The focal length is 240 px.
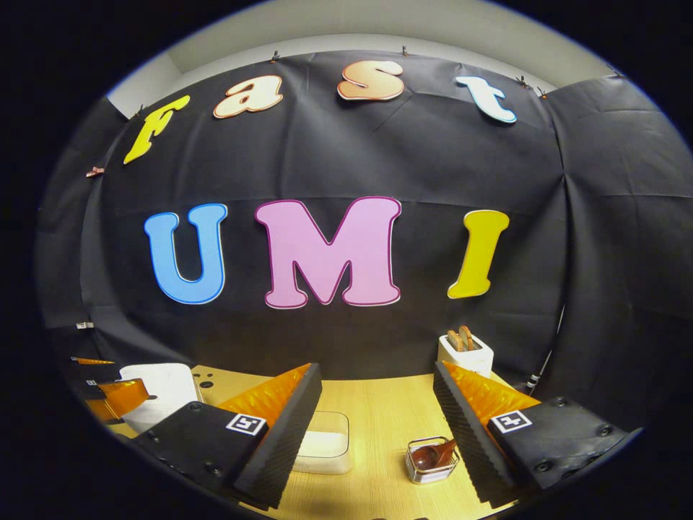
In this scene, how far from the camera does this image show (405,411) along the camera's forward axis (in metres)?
0.485

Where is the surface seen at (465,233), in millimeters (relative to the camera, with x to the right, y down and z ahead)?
(327, -85, 575)

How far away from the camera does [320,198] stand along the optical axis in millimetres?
542

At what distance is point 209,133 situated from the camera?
485mm

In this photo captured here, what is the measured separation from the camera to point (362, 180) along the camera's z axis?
0.542 metres

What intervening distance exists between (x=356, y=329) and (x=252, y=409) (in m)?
0.568

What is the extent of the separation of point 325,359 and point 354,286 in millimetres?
295

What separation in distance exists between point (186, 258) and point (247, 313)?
10.15 inches

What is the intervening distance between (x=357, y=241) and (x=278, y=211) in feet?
0.692

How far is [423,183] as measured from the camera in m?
0.550

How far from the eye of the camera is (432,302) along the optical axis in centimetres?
61.6

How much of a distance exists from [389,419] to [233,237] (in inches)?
26.29

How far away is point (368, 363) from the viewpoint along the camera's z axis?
26.08 inches

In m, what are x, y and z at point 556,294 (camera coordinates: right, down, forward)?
(0.706, 0.127, 0.537)

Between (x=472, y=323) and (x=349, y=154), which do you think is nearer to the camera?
(x=349, y=154)

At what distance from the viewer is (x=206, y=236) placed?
1.768 ft

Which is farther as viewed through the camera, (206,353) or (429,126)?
(206,353)

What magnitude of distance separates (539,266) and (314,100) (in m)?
0.921

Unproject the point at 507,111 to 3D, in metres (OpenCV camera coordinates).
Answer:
(0.566, -0.637, 0.520)

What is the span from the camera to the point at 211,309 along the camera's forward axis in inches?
23.46

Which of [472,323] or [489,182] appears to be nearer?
[489,182]
